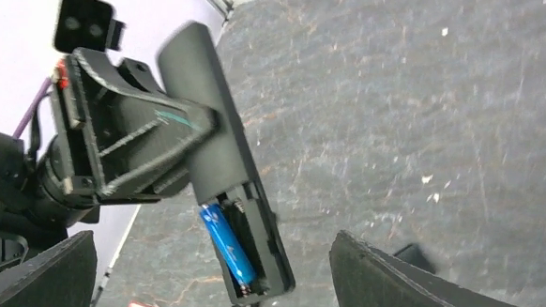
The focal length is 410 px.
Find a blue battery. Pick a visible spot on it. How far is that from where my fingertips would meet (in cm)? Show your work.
Where the fingertips would meet: at (213, 238), depth ≈ 15.0 cm
Blue battery: at (226, 241), depth ≈ 20.1 cm
Ahead = object depth − fingertip depth = 20.1 − 15.0 = 5.1 cm
Right of the fingertips ≈ 0.6 cm
Down from the fingertips ≈ 0.7 cm
Distance = √(ahead² + right² + down²) = √(5.1² + 0.6² + 0.7²) = 5.2 cm
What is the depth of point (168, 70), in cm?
22.8
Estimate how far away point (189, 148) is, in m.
0.214
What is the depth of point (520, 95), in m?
0.413
